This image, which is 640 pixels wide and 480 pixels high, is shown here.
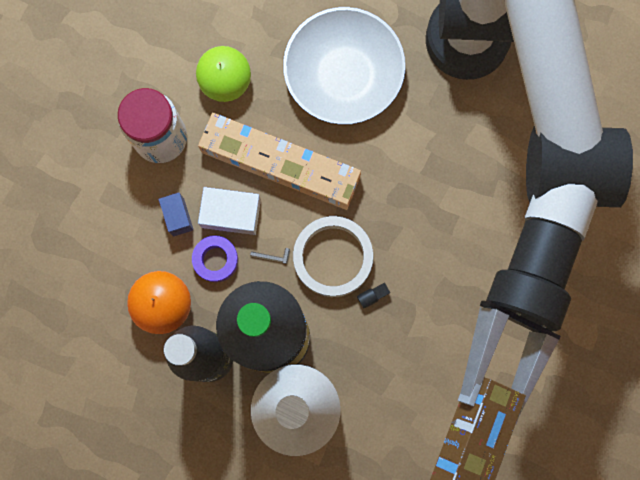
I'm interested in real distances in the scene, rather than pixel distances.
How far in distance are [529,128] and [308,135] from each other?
0.28 metres

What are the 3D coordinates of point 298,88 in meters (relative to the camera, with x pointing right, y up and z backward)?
(-0.027, 0.192, -1.205)

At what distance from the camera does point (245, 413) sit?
116.4 cm

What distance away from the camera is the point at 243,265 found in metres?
1.19

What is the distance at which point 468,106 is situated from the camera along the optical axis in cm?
122.0

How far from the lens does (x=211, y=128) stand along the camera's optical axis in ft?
3.88

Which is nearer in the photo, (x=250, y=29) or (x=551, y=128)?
(x=551, y=128)

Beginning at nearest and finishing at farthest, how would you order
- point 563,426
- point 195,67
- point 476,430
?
1. point 476,430
2. point 563,426
3. point 195,67

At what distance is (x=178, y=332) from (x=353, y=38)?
0.45m

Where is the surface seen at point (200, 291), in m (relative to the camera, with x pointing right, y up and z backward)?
(-0.149, -0.064, -1.188)

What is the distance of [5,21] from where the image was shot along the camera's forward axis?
1.25 meters

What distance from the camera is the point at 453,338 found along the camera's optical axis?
117.4cm

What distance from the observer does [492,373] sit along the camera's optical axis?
1.17 m

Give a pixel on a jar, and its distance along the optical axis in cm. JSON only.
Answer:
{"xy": [152, 125], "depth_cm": 111.0}

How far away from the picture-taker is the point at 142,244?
1.20 m

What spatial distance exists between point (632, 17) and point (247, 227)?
0.57 metres

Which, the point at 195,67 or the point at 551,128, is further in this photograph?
the point at 195,67

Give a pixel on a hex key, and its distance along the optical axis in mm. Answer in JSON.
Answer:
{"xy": [272, 257], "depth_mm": 1187}

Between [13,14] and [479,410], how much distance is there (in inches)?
31.27
